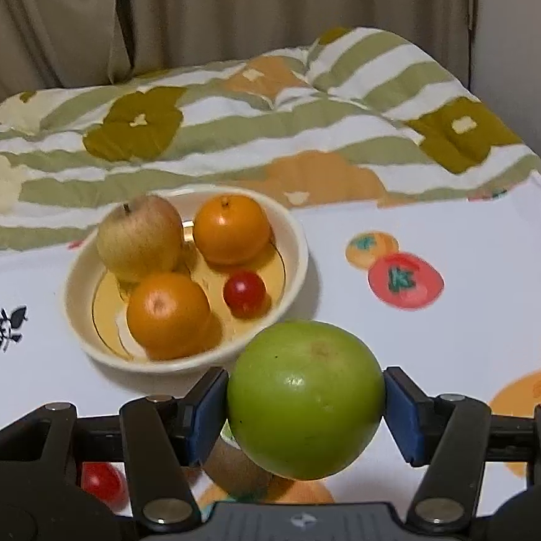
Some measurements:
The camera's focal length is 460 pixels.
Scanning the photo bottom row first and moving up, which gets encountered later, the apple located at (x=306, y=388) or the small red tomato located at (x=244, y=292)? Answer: The small red tomato.
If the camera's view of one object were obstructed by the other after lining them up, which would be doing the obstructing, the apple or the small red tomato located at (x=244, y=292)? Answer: The apple.
